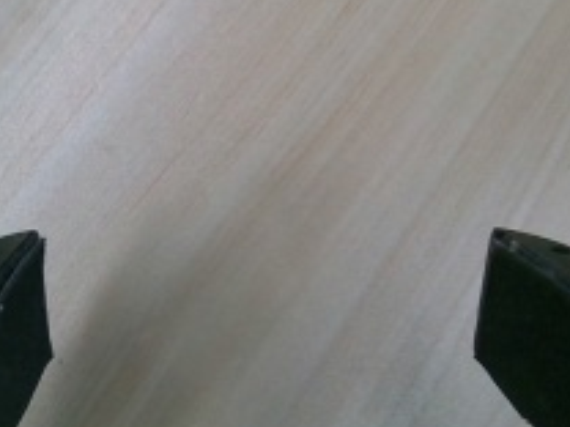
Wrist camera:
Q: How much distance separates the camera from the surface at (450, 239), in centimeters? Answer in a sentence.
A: Along the camera's viewing axis, the surface at (450, 239) is 15.8 cm out.
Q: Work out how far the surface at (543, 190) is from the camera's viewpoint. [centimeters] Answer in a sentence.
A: From the lens, the surface at (543, 190) is about 16.7 cm away.
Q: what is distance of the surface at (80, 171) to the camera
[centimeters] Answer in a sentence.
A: From where the picture was taken, the surface at (80, 171) is about 13.7 cm away.
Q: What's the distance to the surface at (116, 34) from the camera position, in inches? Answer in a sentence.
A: From where the picture was taken, the surface at (116, 34) is about 5.6 in away.
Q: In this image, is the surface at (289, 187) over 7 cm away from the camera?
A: Yes
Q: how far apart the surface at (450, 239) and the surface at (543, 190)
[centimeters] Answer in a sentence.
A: The vector from the surface at (450, 239) to the surface at (543, 190) has a length of 3.0 cm.
